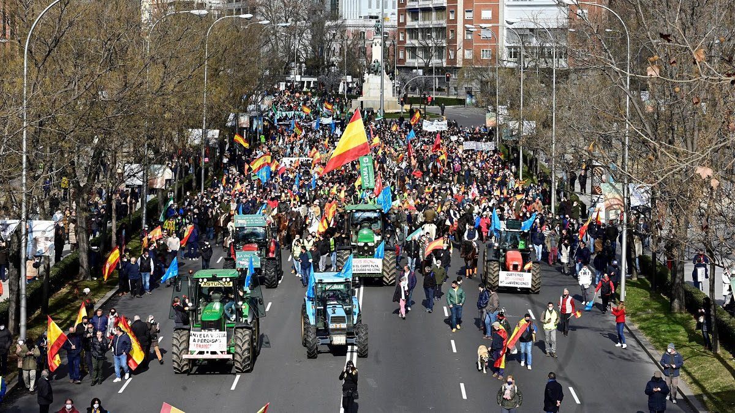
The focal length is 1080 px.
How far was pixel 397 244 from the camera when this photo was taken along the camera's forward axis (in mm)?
39688

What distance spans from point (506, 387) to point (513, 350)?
527 centimetres

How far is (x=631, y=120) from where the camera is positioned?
3597 centimetres

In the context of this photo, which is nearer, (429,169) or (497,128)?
(429,169)

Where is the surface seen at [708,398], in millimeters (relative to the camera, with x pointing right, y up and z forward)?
(7492, -4220, 23641)

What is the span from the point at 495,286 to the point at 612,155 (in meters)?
11.7

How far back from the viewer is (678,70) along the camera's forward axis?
1222 inches

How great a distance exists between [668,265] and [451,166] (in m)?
29.3

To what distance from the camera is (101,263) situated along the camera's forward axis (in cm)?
3841

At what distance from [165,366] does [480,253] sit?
18421 millimetres

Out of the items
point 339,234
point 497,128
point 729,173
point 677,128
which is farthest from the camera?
point 497,128

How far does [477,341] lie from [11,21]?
20108 mm

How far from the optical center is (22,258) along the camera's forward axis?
26578mm

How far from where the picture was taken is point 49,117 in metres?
24.6

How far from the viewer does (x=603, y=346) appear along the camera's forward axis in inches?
1109

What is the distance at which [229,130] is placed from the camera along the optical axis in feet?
227

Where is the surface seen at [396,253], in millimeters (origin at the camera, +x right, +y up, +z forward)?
(993, -1610, 36781)

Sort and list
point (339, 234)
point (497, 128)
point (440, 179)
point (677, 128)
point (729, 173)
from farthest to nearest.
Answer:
1. point (497, 128)
2. point (440, 179)
3. point (339, 234)
4. point (677, 128)
5. point (729, 173)

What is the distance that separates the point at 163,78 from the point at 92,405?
20638 mm

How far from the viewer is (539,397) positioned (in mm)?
23188

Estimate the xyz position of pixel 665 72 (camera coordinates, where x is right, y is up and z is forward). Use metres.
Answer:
(8.95, 4.03, 32.38)

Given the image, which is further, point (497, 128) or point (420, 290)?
point (497, 128)
